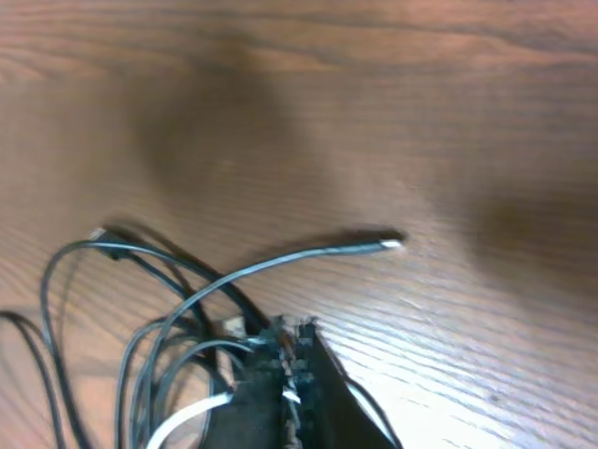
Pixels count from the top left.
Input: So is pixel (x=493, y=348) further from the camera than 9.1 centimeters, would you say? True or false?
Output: True.
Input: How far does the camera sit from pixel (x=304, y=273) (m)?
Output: 0.20 meters.
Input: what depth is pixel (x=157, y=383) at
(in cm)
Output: 23 centimeters.
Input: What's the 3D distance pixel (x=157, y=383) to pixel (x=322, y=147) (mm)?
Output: 163 millimeters.
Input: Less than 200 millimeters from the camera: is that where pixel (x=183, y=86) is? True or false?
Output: False.
